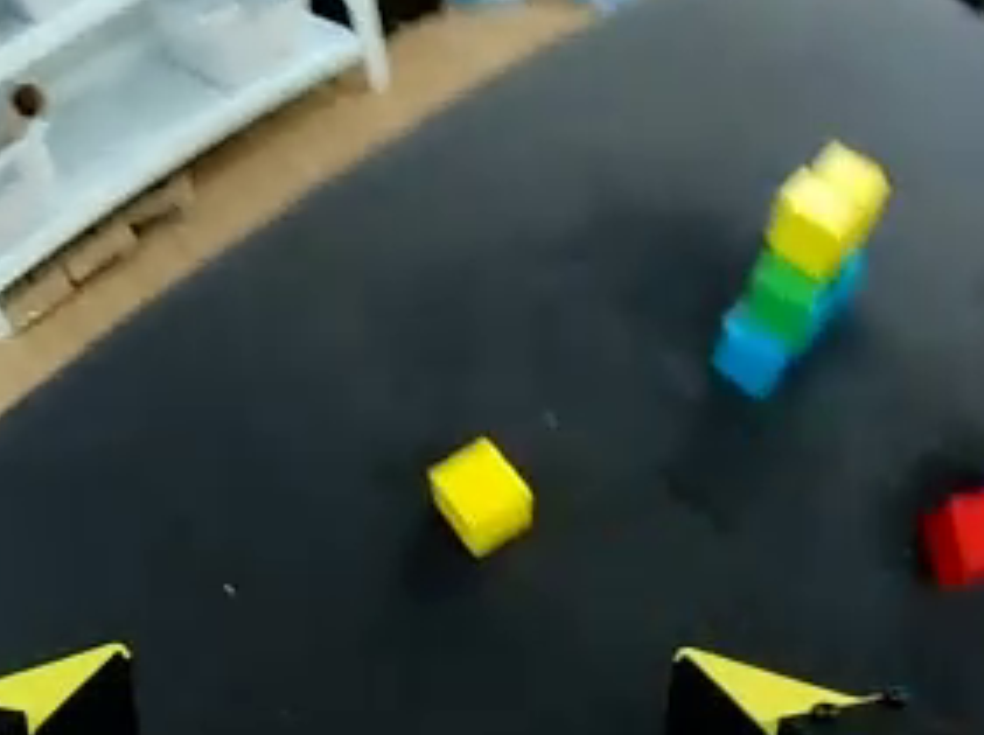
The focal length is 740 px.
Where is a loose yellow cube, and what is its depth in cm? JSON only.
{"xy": [474, 491], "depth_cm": 30.1}
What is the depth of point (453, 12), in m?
1.97
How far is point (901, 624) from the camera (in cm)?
25.8
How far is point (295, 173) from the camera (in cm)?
163.6
